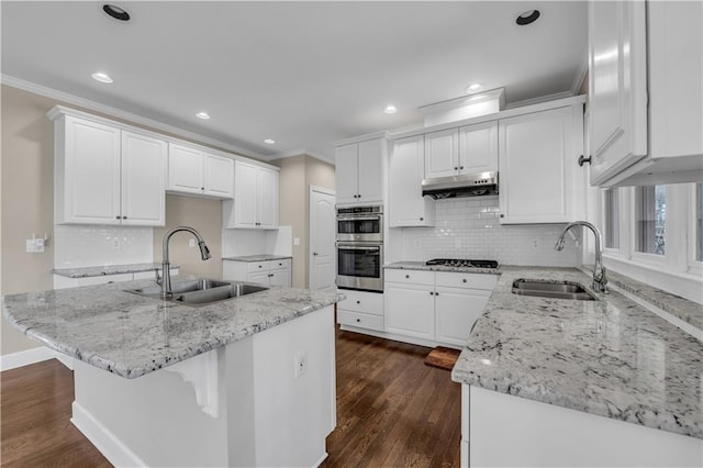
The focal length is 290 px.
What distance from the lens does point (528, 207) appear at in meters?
2.87

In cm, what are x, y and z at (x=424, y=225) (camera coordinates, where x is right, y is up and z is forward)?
(87, 10, 346)

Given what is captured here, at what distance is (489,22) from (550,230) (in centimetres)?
207

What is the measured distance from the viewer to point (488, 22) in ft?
6.77

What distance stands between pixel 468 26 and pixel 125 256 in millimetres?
4209

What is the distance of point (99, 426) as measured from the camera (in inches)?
67.1

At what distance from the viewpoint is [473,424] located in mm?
726

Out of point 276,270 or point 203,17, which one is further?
point 276,270

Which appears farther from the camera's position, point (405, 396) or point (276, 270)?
point (276, 270)

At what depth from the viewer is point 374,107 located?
3.39 metres

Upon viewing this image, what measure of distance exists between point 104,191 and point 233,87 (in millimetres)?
1752

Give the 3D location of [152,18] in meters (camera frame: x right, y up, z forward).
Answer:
(-1.38, 1.50, 2.01)

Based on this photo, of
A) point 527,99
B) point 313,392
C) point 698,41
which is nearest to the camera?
point 698,41

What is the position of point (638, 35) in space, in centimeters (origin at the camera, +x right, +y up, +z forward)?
(59, 41, 60)

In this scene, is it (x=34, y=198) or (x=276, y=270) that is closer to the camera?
(x=34, y=198)

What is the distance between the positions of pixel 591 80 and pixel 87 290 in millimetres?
2653

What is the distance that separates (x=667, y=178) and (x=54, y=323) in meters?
2.09

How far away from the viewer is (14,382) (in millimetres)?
2479

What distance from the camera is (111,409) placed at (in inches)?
63.2

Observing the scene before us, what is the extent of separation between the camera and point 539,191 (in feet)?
9.25

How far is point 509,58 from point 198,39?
2543mm

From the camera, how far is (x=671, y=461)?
56 cm

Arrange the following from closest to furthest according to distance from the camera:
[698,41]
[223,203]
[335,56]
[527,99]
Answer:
[698,41], [335,56], [527,99], [223,203]
